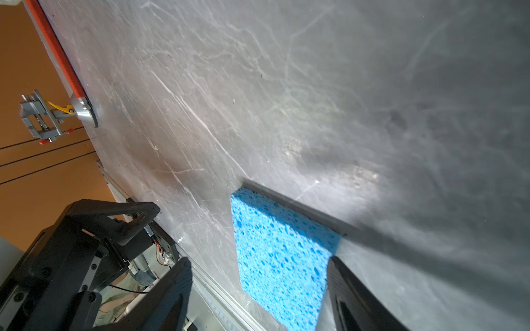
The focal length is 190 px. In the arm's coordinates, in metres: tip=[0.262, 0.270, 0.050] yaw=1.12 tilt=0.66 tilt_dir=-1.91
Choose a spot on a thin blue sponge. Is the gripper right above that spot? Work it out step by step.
Thin blue sponge: pixel (286, 246)
Where the gripper would land: (287, 231)
Offset right in the picture ~ 0.001 m
Offset up in the picture ~ -0.013 m
Picture right, in the arm's axes = (cos(yaw), sin(yaw)) = (cos(1.12), sin(1.12)) = (0.436, 0.900)
Picture up, in the arm's axes = (-sin(yaw), cos(yaw)) = (-0.900, 0.436)
Move = offset right * picture right + offset up * picture up = 0.001 * (0.436, 0.900) + (-0.013) * (-0.900, 0.436) = (0.012, -0.005) m
Goal = tip + move = (0.262, 0.270) + (0.012, -0.005) = (0.274, 0.265) m
Distance to move = sqrt(0.012**2 + (-0.005)**2) = 0.013 m
Lined up (within 0.02 m)? 0.013 < 0.02, so yes
